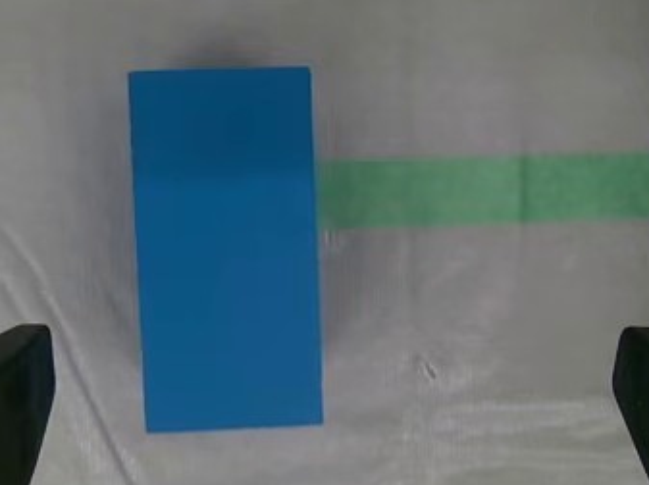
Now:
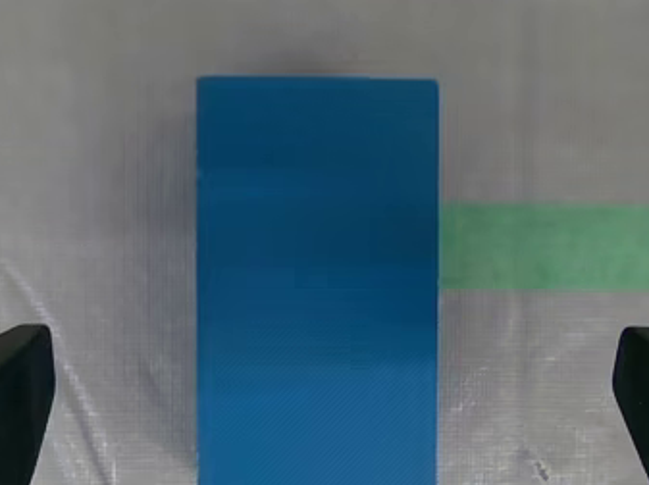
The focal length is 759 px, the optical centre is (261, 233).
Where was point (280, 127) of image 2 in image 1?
[192, 108]
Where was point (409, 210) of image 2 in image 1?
[292, 167]
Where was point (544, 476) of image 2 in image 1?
[432, 375]
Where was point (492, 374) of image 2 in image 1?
[388, 295]
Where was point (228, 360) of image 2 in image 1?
[161, 284]
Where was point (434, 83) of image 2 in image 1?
[307, 70]
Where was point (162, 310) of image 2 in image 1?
[122, 253]
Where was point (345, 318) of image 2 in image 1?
[248, 250]
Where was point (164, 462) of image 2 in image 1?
[129, 372]
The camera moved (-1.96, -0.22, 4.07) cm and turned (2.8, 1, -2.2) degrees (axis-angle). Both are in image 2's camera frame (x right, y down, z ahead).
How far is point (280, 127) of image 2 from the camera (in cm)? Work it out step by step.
Same point in image 1: (192, 108)
Lens distortion: small
Corrected for the turn = (192, 108) rotated by (-2.8, -1, 2.2) degrees = (183, 143)
Parallax in x = 183 - 280 = -97 px
Pixels from centre = 183 - 261 = -78 px
Depth = (focal length * move right - pixels from centre * move ahead) / parallax = (759 * (-1.96) - (-78) * 4.07) / (-97) = (-1487.64 - (-317.46)) / (-97) = -1170.18 / (-97) = 12.1 cm
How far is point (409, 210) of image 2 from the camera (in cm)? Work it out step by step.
Same point in image 1: (292, 167)
Lens distortion: small
Corrected for the turn = (292, 167) rotated by (-2.8, -1, 2.2) degrees = (280, 205)
Parallax in x = 280 - 409 = -129 px
Pixels from centre = 280 - 261 = 19 px
Depth = (focal length * move right - pixels from centre * move ahead) / parallax = (759 * (-1.96) - 19 * 4.07) / (-129) = (-1487.64 - 77.33) / (-129) = -1564.97 / (-129) = 12.1 cm
